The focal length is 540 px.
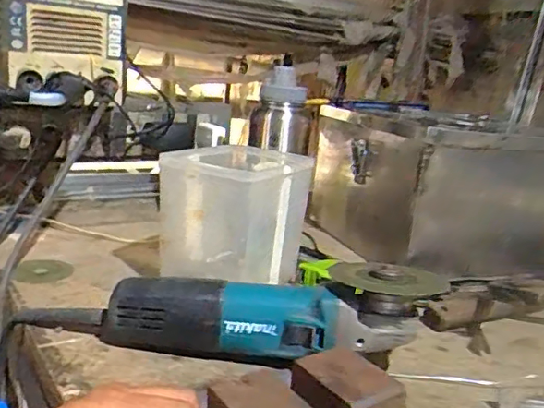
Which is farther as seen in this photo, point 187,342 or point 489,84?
point 489,84

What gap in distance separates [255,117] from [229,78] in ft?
2.359

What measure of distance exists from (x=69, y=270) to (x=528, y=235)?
0.649 metres

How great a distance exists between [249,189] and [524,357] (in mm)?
334

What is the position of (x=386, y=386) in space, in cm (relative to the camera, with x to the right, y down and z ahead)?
(7.1, 11.3, 33.2)

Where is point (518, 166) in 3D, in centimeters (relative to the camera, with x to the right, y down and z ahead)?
(35.5, -5.4, 77.3)

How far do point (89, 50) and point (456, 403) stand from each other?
2.085 feet

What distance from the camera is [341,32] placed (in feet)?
4.920

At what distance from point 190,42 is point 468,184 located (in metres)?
0.863

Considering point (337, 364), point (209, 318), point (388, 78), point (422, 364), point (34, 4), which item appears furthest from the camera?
point (388, 78)

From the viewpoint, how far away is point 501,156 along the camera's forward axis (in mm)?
763

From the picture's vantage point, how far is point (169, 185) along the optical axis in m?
0.571

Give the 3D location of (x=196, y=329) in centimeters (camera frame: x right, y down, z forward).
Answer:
(-6.5, 10.7, 45.9)

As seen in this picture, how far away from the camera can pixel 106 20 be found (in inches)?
29.55

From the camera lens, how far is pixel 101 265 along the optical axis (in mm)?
669

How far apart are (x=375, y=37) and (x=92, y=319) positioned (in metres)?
1.364

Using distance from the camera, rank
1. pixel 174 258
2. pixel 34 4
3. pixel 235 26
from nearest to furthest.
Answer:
pixel 174 258, pixel 34 4, pixel 235 26

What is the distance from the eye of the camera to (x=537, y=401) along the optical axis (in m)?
0.431

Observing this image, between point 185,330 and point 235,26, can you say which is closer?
point 185,330

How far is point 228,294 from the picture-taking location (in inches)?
18.64

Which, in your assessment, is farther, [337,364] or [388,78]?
[388,78]

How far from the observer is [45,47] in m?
0.724

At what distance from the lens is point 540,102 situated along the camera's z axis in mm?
1927
